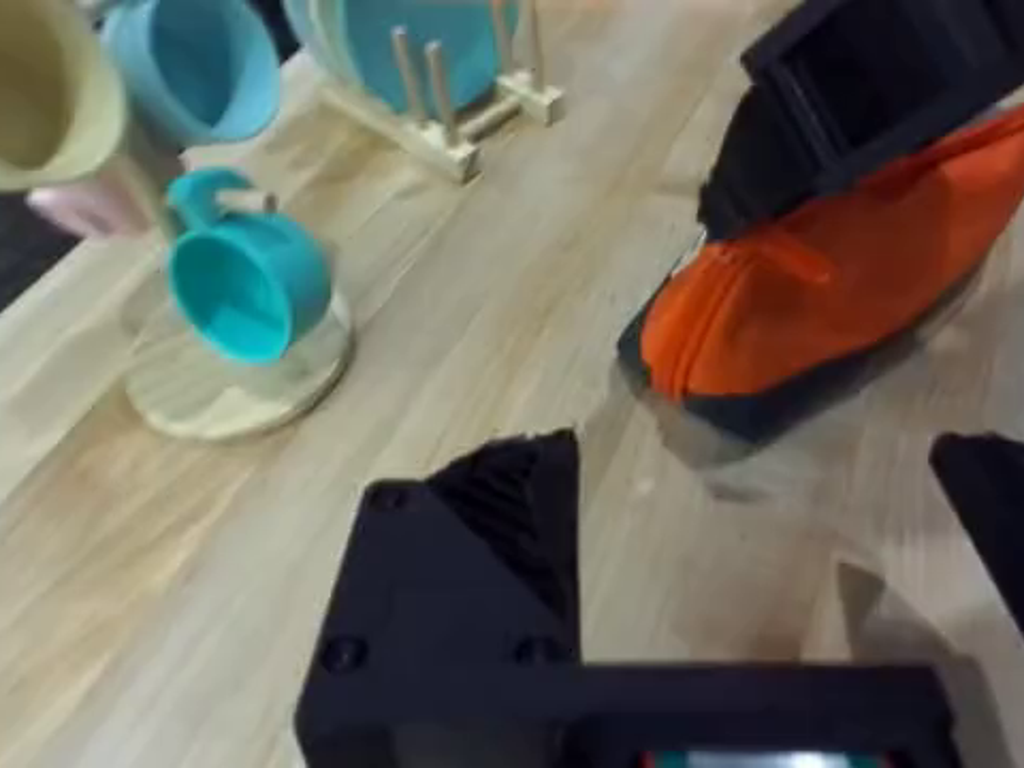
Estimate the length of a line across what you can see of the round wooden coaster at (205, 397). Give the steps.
Real size ≈ 10.1 cm
Opposite edges: (126, 375), (347, 364)
Size in the image = √((347 − 126)² + (375 − 364)²) = 221 px
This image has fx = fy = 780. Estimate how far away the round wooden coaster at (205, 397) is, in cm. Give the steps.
Depth = focal length × real size / size in the image = 780 × 10.1 / 221 = 35.6 cm
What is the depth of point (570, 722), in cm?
11.7
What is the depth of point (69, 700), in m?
0.274
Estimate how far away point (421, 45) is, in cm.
42.0
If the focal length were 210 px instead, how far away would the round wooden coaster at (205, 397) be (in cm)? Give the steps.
Depth = focal length × real size / size in the image = 210 × 10.1 / 221 = 9.6 cm
